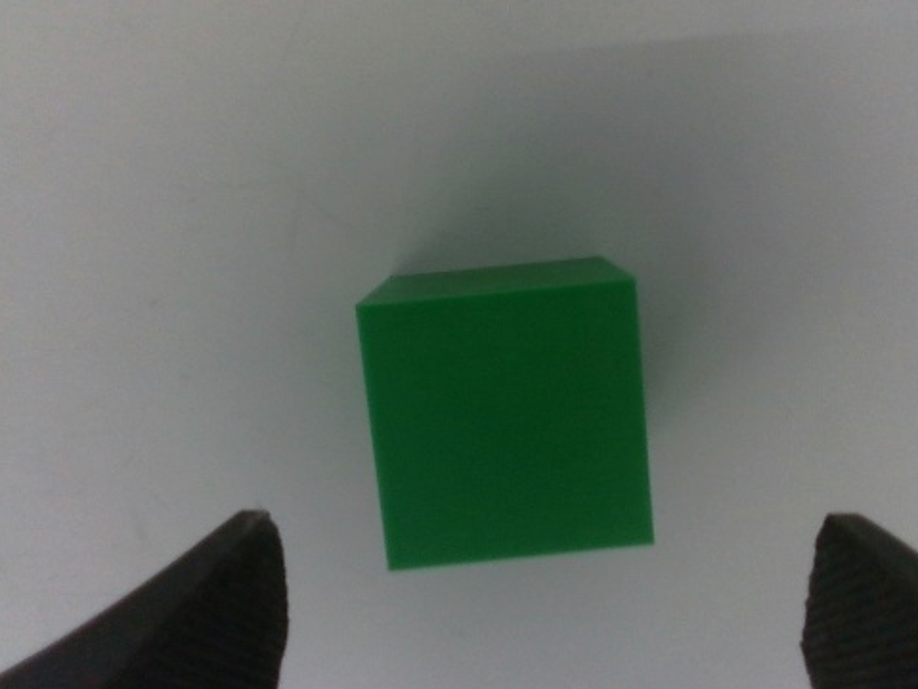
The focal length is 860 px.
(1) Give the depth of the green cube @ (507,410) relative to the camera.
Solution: Approximately 15.0 cm.
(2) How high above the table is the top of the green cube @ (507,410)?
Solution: Approximately 5.2 cm.
